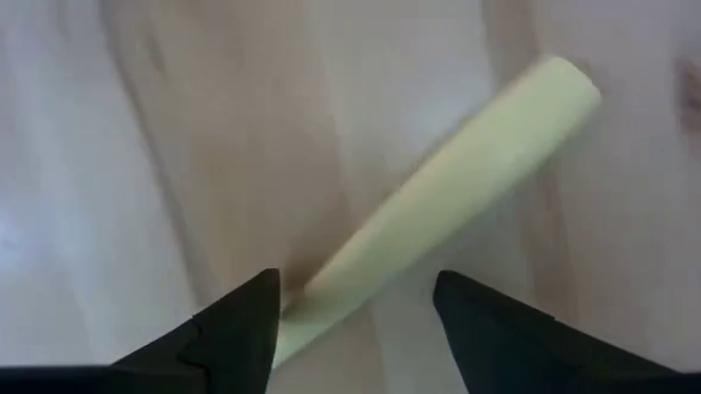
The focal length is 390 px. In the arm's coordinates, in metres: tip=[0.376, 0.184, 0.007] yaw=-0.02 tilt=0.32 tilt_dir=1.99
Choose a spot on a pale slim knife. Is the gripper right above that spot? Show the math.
Pale slim knife: at (455, 156)
Going straight down, the gripper lands at: (362, 286)
Gap right in the picture ≈ 0.023 m
Gap up in the picture ≈ 0.034 m
Picture right, in the arm's axes = (cos(yaw), sin(yaw)) = (cos(-0.02), sin(-0.02)) = (1.000, -0.020)
Picture up, in the arm's axes = (-sin(yaw), cos(yaw)) = (0.020, 1.000)
Move = gap right * picture right + gap up * picture up = 0.023 * (1.000, -0.020) + 0.034 * (0.020, 1.000) = (0.024, 0.034) m
New position = tip + move = (0.376, 0.184) + (0.024, 0.034) = (0.400, 0.218) m
Length of the move = sqrt(0.024^2 + 0.034^2) = 0.042 m
Lined up (within 0.02 m)? 0.042 >= 0.02, so no
